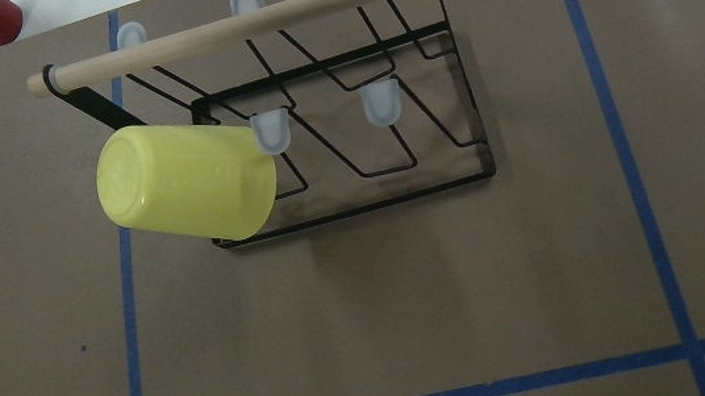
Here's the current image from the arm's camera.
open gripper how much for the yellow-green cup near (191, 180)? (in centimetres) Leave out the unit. 6
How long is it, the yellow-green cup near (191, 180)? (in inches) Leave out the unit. 4
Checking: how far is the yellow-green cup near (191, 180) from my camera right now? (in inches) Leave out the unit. 14
